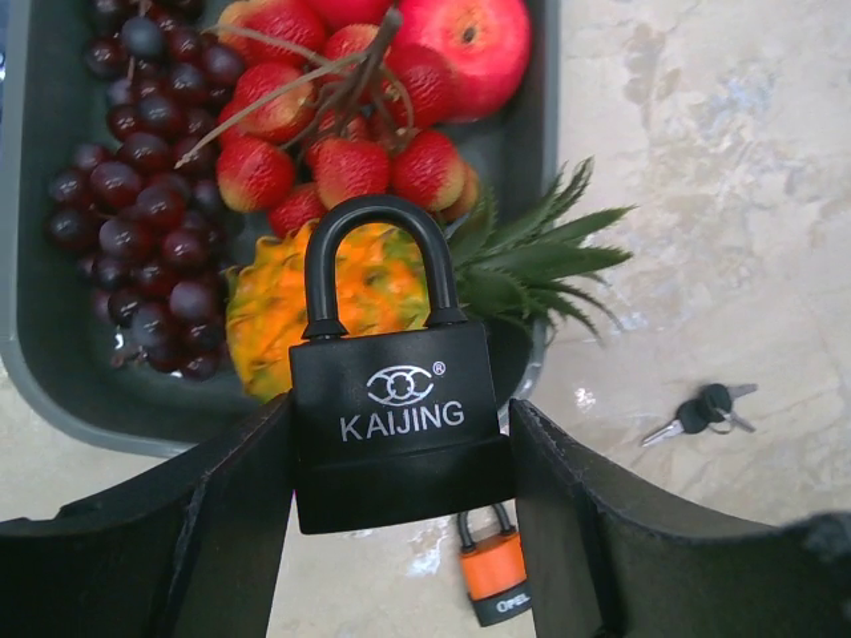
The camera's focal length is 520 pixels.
Relative to the photo, should the orange padlock at 492,561 be pushed down or up so it arrives at the fruit tray at 140,411? -> Up
Getting the orange padlock at 492,561 to the fruit tray at 140,411 means moving it which way on screen, right or left? -> Left
Is the black padlock at 400,439 closer to the camera or farther from it than the orange padlock at 492,561? -> Closer
Given that the black padlock at 400,439 won't move, must the fruit tray at 140,411 go left or right to reach it? -> Right
If the gripper picked up the fruit tray at 140,411, would it bring it closer to the camera or farther from the camera to place it at the black padlock at 400,439? -> Closer
